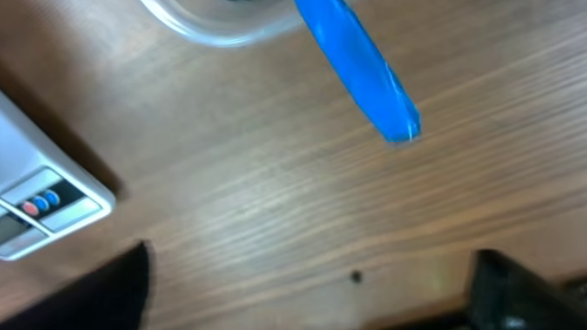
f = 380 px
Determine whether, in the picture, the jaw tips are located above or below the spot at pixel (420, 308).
Above

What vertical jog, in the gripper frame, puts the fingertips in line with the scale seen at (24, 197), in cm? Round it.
Down: 11 cm

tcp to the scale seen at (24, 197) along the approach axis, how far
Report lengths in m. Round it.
0.18 m

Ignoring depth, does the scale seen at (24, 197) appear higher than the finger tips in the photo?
Yes

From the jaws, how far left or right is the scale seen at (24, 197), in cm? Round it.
Left: 24 cm

